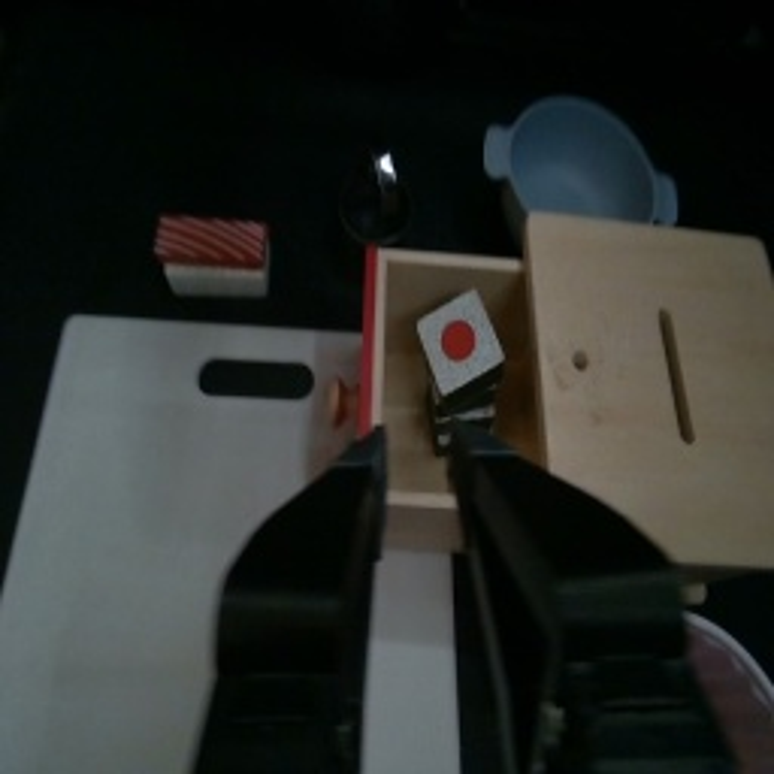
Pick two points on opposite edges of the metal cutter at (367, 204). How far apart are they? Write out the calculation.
True span ~ 5.3 cm
Edges: (339, 216), (403, 189)
Apparent span = sqrt((403 - 339)**2 + (216 - 189)**2) = 69 px
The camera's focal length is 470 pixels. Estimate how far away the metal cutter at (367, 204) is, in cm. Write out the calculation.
Depth = focal length * true span / apparent span = 470 * 5.3 / 69 = 36.1 cm
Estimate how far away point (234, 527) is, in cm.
28.9
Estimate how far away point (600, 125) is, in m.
0.386
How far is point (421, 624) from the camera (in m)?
0.293
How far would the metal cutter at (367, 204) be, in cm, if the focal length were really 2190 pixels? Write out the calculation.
Depth = focal length * true span / apparent span = 2190 * 5.3 / 69 = 168.2 cm
